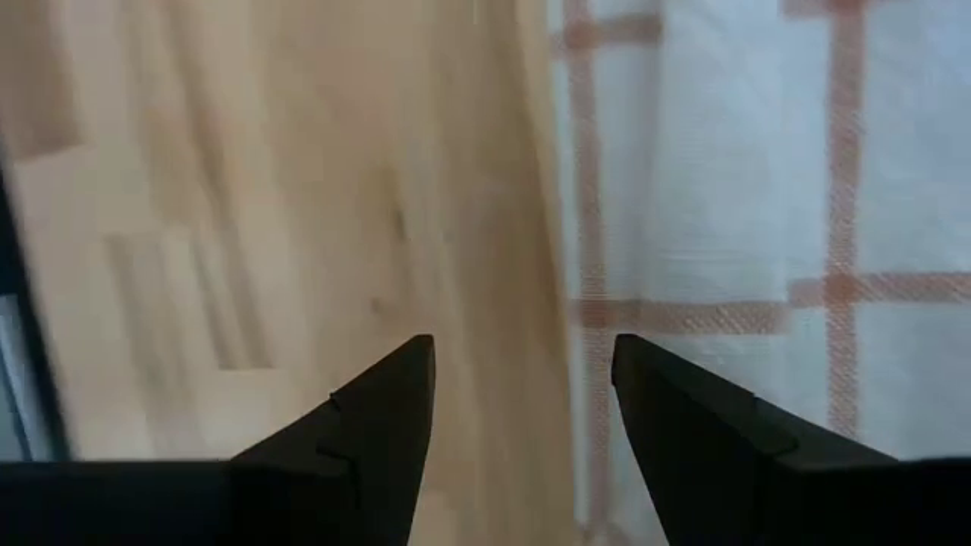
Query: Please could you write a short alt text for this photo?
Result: Two black gripper fingers above a pale wooden surface and a white checked cloth.
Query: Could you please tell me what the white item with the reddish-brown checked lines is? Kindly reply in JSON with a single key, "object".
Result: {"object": "cloth"}
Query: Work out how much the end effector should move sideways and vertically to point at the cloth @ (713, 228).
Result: Right 4.5 centimeters and up 2.5 centimeters
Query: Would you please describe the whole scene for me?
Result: The camera looks down past two dark gripper fingers at a light wooden surface on the left and a white fabric with reddish-brown checked lines on the right. Part of a dark-edged object shows at the far left, and the picture is slightly blurry.
